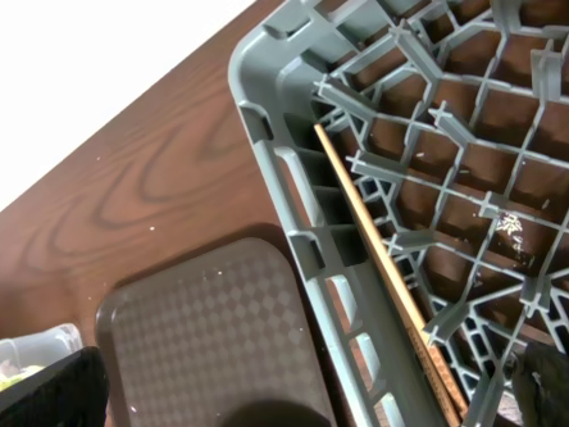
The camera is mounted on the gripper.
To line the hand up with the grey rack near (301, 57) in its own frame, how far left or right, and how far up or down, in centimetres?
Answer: 0.4 centimetres to the left and 5.9 centimetres up
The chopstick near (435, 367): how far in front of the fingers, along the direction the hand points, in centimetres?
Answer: 15.4 centimetres
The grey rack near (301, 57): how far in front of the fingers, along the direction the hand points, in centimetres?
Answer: 25.6 centimetres
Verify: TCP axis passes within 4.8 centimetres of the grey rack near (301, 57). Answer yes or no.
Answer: no
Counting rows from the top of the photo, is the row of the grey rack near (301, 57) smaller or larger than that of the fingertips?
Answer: smaller
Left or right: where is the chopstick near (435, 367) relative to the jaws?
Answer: right
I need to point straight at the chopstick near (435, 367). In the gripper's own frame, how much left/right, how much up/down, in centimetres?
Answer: 9.1 centimetres to the right and 13.9 centimetres down
